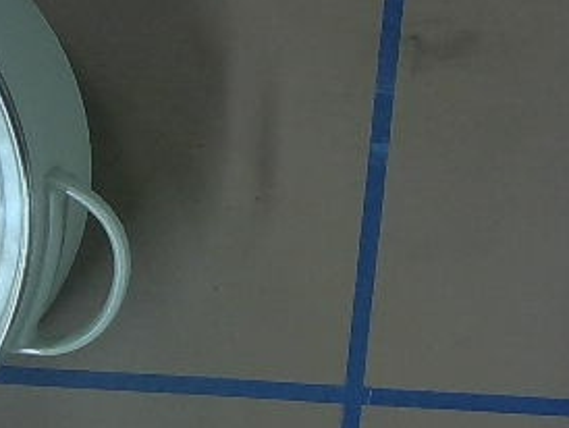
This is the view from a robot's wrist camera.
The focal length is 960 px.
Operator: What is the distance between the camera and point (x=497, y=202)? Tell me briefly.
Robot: Around 50.4 centimetres.
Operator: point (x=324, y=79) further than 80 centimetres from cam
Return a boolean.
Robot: false
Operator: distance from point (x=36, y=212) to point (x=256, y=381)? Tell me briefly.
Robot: Around 19.0 centimetres, point to point.
